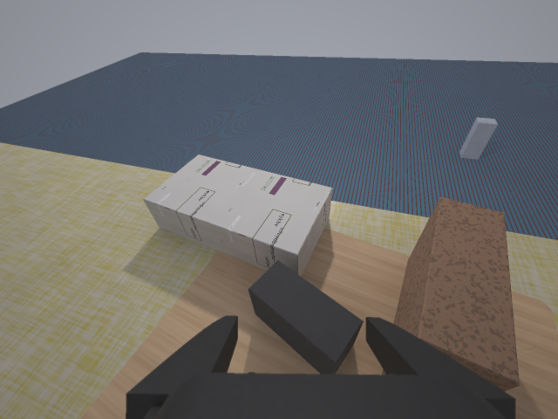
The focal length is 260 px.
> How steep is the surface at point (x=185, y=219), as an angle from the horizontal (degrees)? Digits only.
89
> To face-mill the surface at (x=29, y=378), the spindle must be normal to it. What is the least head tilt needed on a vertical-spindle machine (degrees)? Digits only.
0
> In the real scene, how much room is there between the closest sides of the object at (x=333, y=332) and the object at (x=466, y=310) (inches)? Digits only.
1.0
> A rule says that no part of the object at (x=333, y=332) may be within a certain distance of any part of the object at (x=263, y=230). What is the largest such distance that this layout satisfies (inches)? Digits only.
0.4
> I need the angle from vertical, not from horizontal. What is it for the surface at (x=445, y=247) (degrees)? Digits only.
90
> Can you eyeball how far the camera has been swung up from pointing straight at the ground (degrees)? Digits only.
46
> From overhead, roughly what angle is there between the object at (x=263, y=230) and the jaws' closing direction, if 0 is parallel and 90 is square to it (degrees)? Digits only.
25
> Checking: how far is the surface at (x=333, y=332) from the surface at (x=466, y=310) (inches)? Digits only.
3.1
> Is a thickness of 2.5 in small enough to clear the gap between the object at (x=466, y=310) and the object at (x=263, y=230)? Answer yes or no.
Yes.
